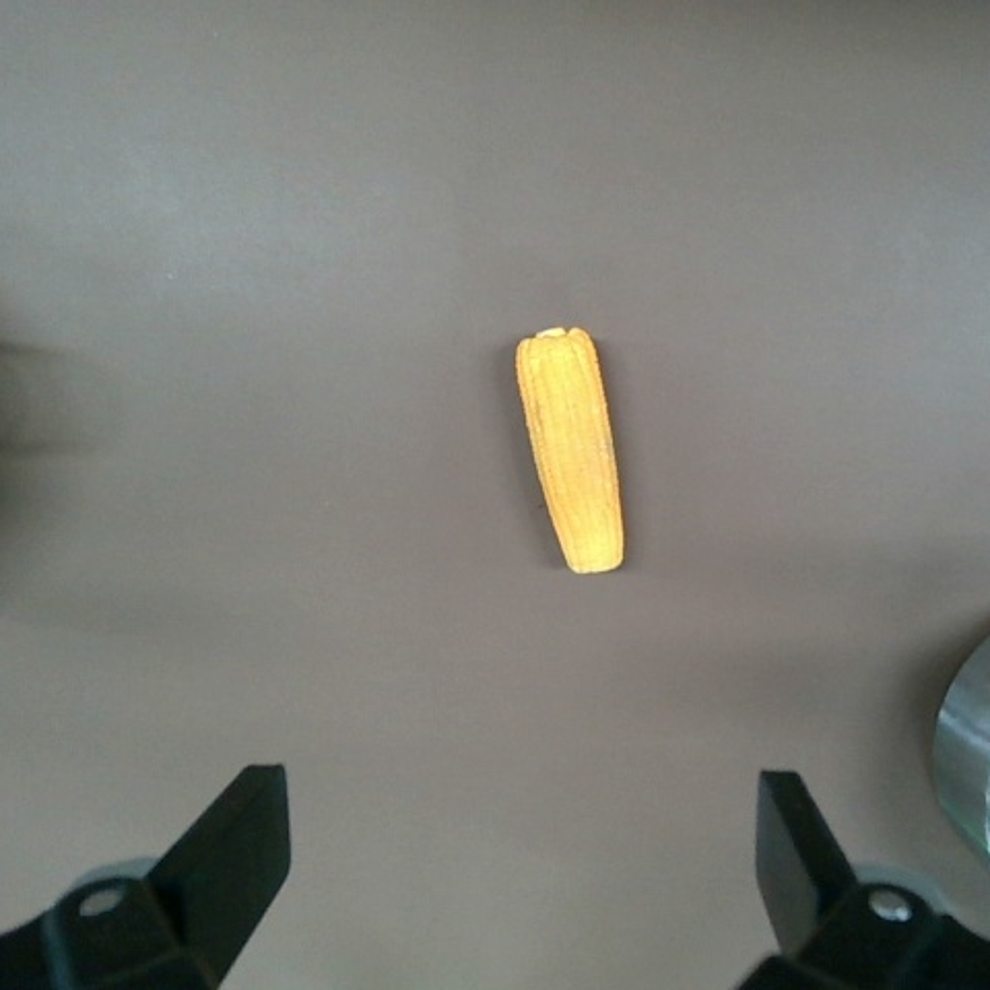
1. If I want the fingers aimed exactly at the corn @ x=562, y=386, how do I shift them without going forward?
2 millimeters right and 89 millimeters up
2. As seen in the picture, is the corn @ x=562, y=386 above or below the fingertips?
above
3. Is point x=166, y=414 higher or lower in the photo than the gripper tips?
higher
